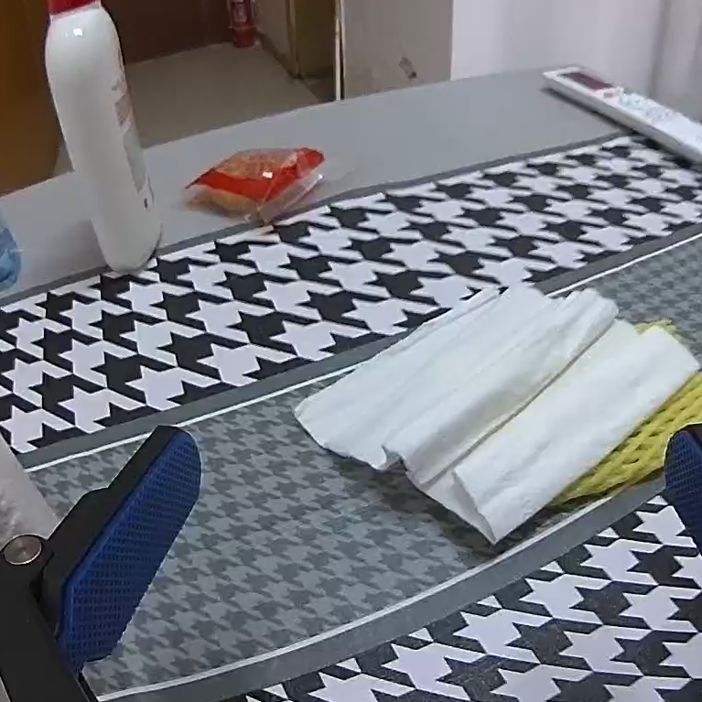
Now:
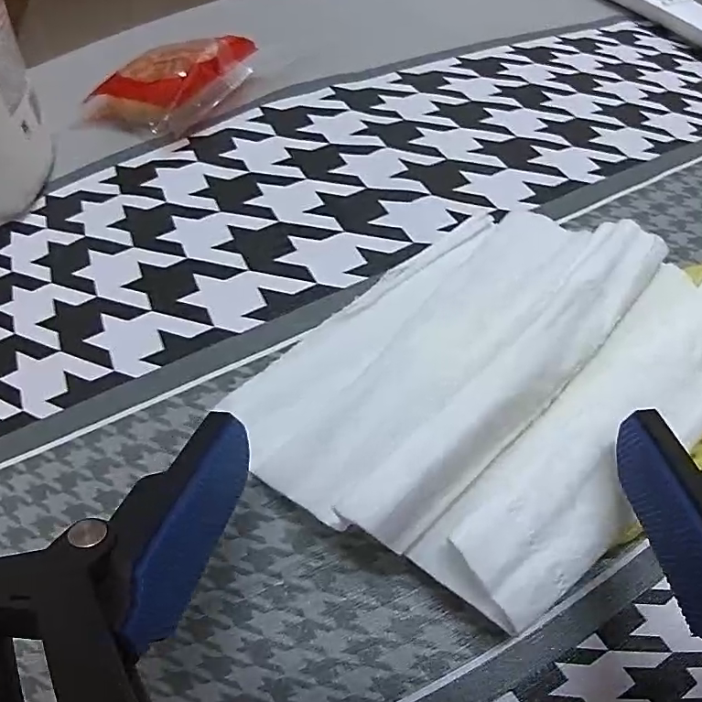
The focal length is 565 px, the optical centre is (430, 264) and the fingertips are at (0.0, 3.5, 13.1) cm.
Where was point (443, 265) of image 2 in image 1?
[460, 322]
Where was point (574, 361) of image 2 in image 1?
[542, 376]
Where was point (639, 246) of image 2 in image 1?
[596, 306]
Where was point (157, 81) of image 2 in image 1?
[248, 179]
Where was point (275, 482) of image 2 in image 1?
[339, 450]
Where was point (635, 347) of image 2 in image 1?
[589, 370]
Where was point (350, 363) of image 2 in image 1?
[393, 380]
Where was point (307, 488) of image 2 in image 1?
[362, 450]
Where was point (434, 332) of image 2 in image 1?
[450, 361]
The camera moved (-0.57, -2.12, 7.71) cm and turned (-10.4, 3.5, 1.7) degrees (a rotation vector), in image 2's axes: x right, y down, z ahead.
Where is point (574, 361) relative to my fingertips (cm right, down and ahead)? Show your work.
Same point in image 1: (542, 376)
Lens distortion: small
With the camera's turn undone = (542, 376) rotated by (10.4, -3.5, -1.7) degrees = (506, 269)
Shift in y = 269 - 361 = -92 px
Pixels from centre = 269 - 264 = 5 px
Depth = (focal length * move down - pixels from centre * move ahead) / shift = (565 * (-2.12) - 5 * 7.71) / (-92) = (-1197.8 - 38.55) / (-92) = -1236.35 / (-92) = 13.4 cm
Right of the camera = (x - centre x) * depth / focal length = (574 - 430) * 13.4 / 565 = 3.4 cm
Down from the camera = (y - centre y) * depth / focal length = (361 - 264) * 13.4 / 565 = 2.3 cm
From the fingertips = (right, down, depth) - fingertips = (3.4, 2.3, 13.4) - (0.0, 3.5, 13.1) = (3.4, -1.2, 0.3) cm
Between the fingers? maybe
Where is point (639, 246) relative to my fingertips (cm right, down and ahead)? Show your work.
Same point in image 1: (596, 306)
Lens distortion: small
With the camera's turn undone = (596, 306) rotated by (10.4, -3.5, -1.7) degrees = (559, 199)
Shift in x = 559 - 639 = -80 px
Pixels from centre = 559 - 430 = 129 px
Depth = (focal length * move right - pixels from centre * move ahead) / shift = (565 * (-0.57) - 129 * 7.71) / (-80) = (-322.05 - 994.59) / (-80) = -1316.64 / (-80) = 16.5 cm
Right of the camera: about 6.4 cm
Down from the camera: about -0.5 cm
From the fingertips = (right, down, depth) - fingertips = (6.4, -0.5, 16.5) - (0.0, 3.5, 13.1) = (6.4, -4.0, 3.4) cm
Between the fingers? no
